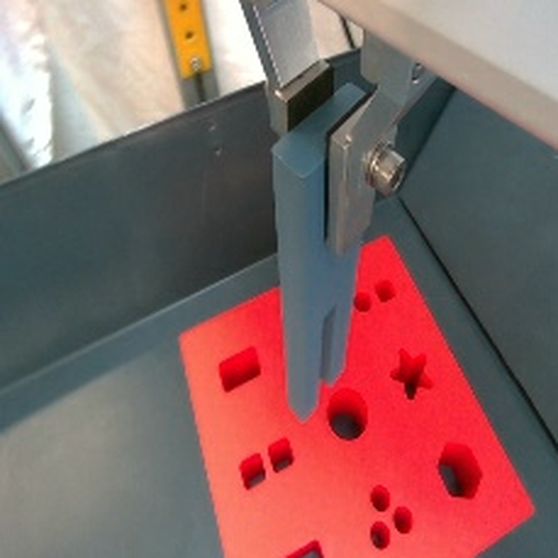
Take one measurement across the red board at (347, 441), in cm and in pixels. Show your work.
Real size: about 22.7 cm
Edge pixels: (215, 505), (470, 383)
Size in the image = sqrt((470 - 215)^2 + (505 - 383)^2) = 283 px
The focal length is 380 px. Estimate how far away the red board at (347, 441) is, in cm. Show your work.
Distance = focal length * real size / size in the image = 380 * 22.7 / 283 = 30.5 cm
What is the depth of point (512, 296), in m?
0.39
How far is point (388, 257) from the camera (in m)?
0.39
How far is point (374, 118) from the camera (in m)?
0.11
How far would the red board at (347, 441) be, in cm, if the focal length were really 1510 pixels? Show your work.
Distance = focal length * real size / size in the image = 1510 * 22.7 / 283 = 121.1 cm
